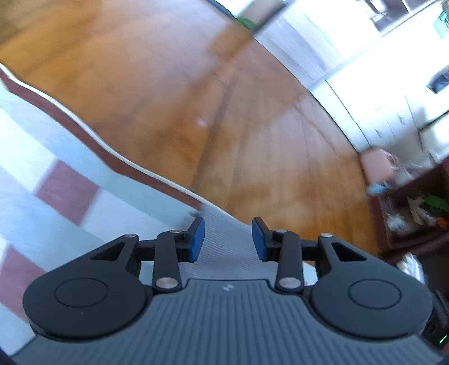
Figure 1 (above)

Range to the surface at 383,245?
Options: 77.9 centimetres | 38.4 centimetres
77.9 centimetres
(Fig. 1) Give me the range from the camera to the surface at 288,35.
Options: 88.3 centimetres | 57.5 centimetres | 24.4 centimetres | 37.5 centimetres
88.3 centimetres
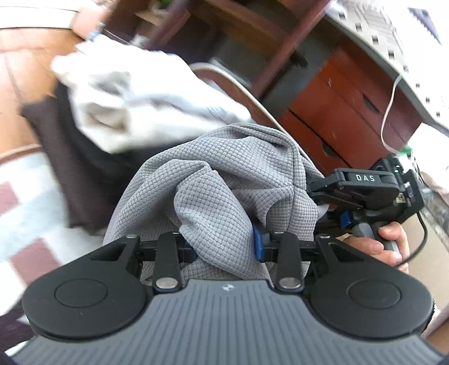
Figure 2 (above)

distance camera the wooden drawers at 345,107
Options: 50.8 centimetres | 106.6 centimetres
50.8 centimetres
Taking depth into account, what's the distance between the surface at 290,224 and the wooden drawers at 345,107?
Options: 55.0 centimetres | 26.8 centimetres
55.0 centimetres
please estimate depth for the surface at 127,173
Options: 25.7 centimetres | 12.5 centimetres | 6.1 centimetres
25.7 centimetres
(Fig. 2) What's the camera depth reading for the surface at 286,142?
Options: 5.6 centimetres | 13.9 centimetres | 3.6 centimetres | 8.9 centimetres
13.9 centimetres
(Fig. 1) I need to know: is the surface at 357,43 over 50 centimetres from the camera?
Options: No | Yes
Yes
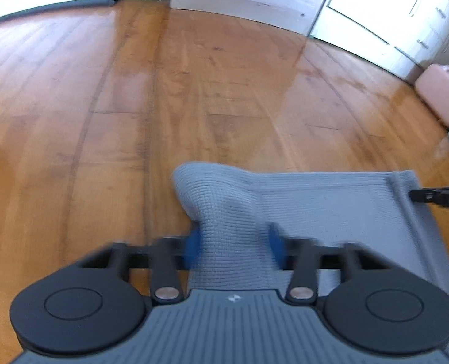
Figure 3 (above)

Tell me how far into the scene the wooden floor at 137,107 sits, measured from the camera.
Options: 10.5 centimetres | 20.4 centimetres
20.4 centimetres
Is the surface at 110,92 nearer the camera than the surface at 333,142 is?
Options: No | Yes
Yes
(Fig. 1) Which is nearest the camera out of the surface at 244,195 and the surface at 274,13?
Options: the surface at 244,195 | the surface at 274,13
the surface at 244,195
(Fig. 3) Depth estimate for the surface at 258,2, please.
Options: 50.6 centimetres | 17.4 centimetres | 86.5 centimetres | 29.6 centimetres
50.6 centimetres
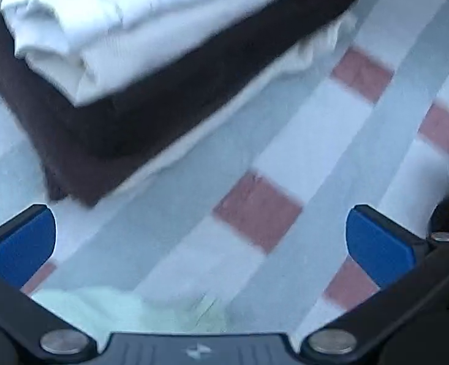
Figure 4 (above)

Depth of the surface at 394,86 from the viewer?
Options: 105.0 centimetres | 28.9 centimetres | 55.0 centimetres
55.0 centimetres
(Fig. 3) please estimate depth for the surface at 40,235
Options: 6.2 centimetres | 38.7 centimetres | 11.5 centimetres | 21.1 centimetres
11.5 centimetres
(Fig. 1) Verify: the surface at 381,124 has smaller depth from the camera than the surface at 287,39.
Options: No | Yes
No
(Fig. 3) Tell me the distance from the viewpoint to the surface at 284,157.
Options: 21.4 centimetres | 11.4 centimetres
21.4 centimetres
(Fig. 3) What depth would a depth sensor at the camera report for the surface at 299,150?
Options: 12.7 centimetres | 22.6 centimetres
22.6 centimetres
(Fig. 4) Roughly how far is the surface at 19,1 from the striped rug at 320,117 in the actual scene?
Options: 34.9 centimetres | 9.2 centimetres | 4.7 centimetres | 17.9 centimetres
34.9 centimetres
